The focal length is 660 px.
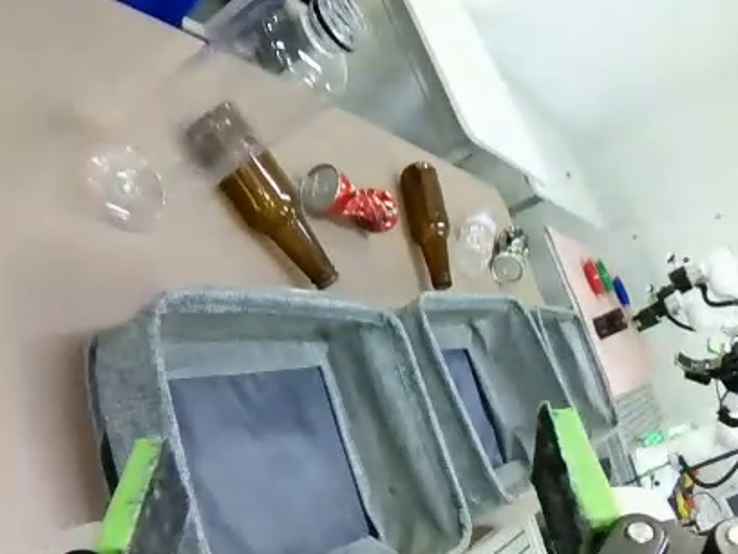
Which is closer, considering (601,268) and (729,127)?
(601,268)

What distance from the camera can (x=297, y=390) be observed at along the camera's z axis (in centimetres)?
54.6

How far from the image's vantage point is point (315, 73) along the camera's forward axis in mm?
396

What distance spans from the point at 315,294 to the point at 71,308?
179mm

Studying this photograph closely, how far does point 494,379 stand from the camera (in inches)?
33.54

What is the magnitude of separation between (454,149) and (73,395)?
1.356m

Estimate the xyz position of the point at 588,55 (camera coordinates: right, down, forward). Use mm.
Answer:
(997, -989, 2733)

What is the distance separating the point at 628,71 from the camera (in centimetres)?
301.6

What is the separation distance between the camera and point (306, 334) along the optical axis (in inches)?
21.79

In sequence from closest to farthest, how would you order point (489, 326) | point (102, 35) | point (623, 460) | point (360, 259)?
point (102, 35) → point (360, 259) → point (489, 326) → point (623, 460)

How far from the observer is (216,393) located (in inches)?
18.42

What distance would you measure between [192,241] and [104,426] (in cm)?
20.5

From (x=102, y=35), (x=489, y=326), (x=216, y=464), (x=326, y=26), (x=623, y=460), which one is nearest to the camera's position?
(x=326, y=26)

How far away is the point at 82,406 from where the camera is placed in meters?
0.377

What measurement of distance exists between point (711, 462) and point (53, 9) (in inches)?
86.92

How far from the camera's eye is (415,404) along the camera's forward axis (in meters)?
0.567

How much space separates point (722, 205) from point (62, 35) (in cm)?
361.4

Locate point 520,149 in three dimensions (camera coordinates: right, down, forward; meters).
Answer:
(0.419, -0.350, 1.760)

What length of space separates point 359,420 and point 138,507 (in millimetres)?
476

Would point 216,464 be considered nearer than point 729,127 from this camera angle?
Yes

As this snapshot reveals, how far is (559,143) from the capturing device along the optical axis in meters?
2.938

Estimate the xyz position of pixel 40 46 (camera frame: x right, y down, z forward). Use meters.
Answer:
(-0.261, -0.185, 0.458)

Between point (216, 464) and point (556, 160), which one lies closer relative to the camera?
point (216, 464)
